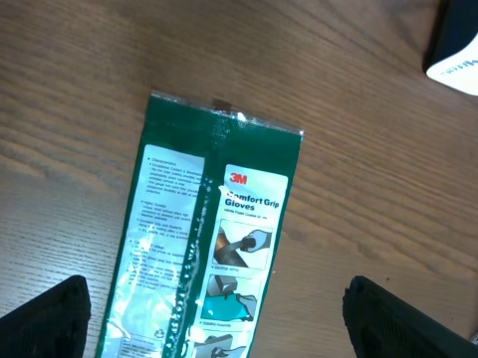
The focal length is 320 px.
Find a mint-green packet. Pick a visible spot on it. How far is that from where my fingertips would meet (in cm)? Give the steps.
Where the fingertips would meet: at (213, 293), depth ≈ 9.5 cm
Mint-green packet: at (217, 158), depth ≈ 27.6 cm
Forward = object depth − fingertip depth = 27.6 − 9.5 = 18.1 cm
Right of the fingertips ≈ 0.2 cm
Down from the fingertips ≈ -5.1 cm
Total distance = √(forward² + right² + down²) = √(18.1² + 0.2² + (-5.1)²) = 18.8 cm
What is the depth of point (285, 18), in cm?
29.5
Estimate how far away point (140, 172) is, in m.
0.27
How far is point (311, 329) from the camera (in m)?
0.33
